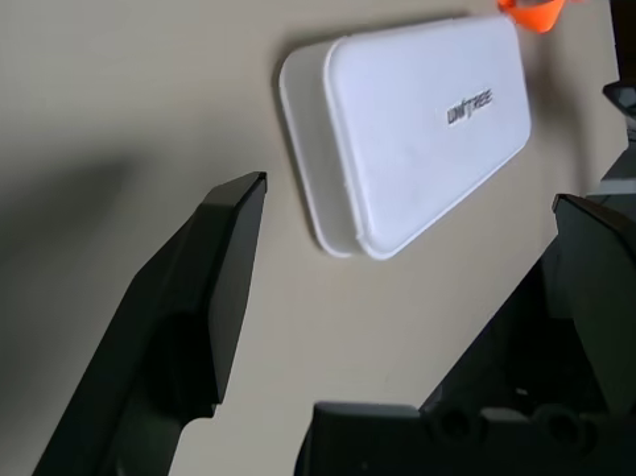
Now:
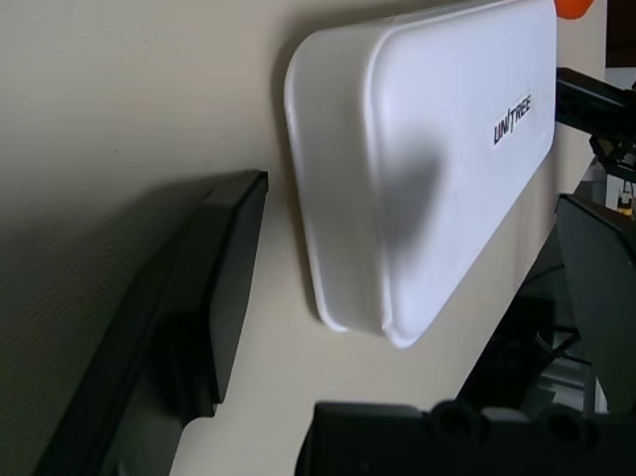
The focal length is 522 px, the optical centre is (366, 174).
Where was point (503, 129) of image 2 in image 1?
[457, 114]
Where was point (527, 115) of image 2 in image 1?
[489, 105]
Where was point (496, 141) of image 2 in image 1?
[451, 122]
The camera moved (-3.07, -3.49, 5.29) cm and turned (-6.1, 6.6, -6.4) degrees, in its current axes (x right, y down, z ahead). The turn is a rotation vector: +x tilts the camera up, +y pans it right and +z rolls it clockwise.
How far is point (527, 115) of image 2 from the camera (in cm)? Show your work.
Match in image 1: (489, 105)
Lens distortion: small
Corrected for the turn = (489, 105) rotated by (6.1, -6.6, 6.4) degrees = (439, 60)
Disparity in x = 439 - 527 = -88 px
Pixels from centre = 439 - 366 = 73 px
Depth = (focal length × move right - pixels from centre × move ahead) / disparity = (522 × (-3.07) - 73 × 5.29) / (-88) = (-1602.54 - 386.17) / (-88) = -1988.71 / (-88) = 22.6 cm
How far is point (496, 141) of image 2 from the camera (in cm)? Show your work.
Match in image 1: (451, 122)
Lens distortion: small
Corrected for the turn = (451, 122) rotated by (6.1, -6.6, 6.4) degrees = (399, 73)
Disparity in x = 399 - 496 = -97 px
Pixels from centre = 399 - 366 = 33 px
Depth = (focal length × move right - pixels from centre × move ahead) / disparity = (522 × (-3.07) - 33 × 5.29) / (-97) = (-1602.54 - 174.57) / (-97) = -1777.11 / (-97) = 18.3 cm
